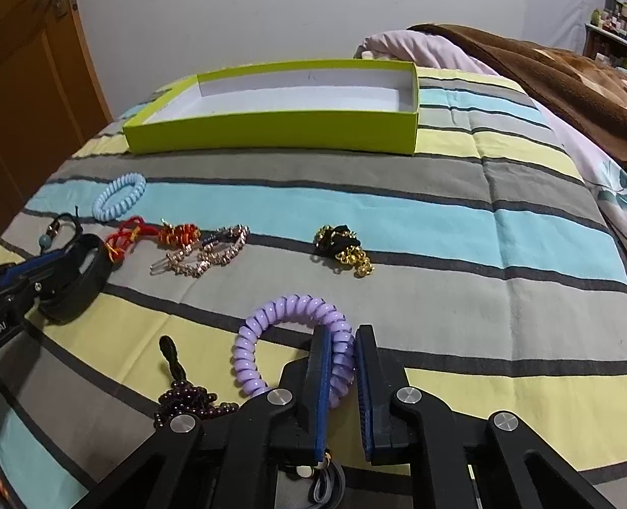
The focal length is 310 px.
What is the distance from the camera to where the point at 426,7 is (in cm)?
101.6

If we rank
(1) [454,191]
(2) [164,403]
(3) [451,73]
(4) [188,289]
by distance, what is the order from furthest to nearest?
1. (3) [451,73]
2. (1) [454,191]
3. (4) [188,289]
4. (2) [164,403]

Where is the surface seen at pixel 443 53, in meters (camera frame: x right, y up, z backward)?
(0.232, 0.376, -0.460)

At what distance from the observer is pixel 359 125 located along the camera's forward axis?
20.3cm

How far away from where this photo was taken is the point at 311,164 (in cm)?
21.6

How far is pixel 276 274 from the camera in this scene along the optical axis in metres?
0.156

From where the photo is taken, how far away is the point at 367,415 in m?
0.071

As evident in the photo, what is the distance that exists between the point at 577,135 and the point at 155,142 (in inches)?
20.16

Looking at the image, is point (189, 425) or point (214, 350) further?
point (214, 350)

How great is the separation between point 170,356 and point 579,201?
0.263m

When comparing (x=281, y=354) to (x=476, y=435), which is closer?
(x=476, y=435)

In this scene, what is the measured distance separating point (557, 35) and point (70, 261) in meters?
2.290

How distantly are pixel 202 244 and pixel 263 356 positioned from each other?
81 mm

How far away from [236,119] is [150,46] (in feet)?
3.985

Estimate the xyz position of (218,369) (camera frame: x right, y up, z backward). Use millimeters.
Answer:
(-42, -49, -125)

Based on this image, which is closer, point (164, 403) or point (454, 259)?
point (164, 403)

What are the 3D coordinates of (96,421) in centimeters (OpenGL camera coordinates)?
(-10.7, -7.9, -10.8)

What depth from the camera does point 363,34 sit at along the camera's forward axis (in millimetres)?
1103

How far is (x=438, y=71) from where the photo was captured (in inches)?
13.47

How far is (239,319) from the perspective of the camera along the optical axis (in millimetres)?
141

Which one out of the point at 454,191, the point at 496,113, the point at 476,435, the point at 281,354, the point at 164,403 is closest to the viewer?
the point at 476,435

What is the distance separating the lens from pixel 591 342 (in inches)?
4.01

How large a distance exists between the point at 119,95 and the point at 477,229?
1.485 metres
